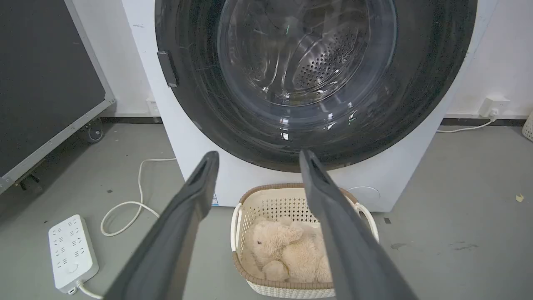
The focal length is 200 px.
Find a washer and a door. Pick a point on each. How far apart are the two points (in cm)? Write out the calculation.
Washer: pixel (230, 172), depth: about 53.7 cm
Door: pixel (233, 125), depth: about 41.8 cm
Offset in the image plane: about 11.7 cm
Depth offset = 53.7 - 41.8 = 11.9 cm
Straight-line distance = sqrt(offset in the image plane^2 + depth offset^2) = sqrt(11.7^2 + 11.9^2) = 16.7 cm
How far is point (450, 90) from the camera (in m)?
0.362
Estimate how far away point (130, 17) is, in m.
0.332
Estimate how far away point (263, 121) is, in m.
0.448
